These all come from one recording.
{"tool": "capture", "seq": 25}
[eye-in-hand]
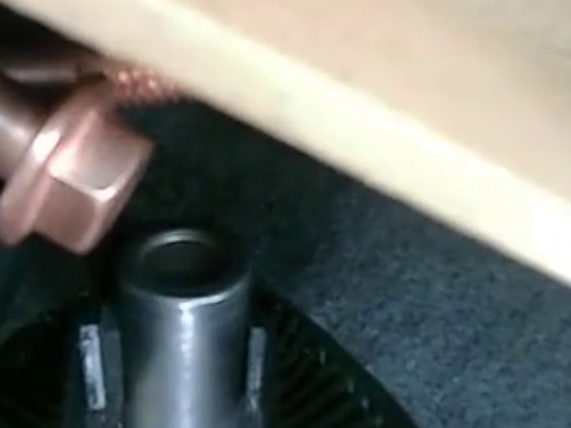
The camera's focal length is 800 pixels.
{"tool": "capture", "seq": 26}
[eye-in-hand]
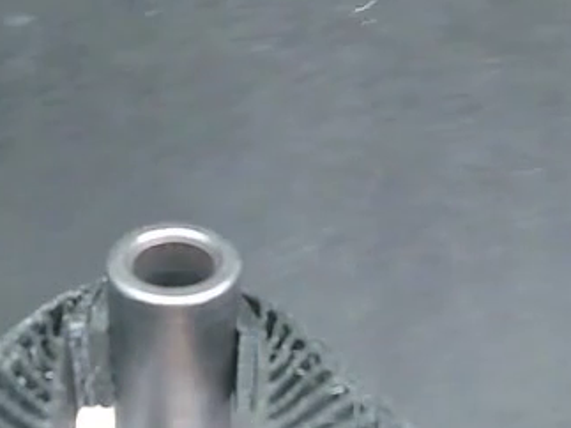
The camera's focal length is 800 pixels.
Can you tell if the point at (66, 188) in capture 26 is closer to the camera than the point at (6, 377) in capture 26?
No

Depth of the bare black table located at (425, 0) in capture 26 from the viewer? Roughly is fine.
~9 inches

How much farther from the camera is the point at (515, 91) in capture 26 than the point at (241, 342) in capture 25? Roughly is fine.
4 inches

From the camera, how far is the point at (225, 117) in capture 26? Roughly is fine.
~8 inches

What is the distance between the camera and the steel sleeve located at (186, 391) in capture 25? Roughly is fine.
~5 inches

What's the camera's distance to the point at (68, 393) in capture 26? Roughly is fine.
~4 inches

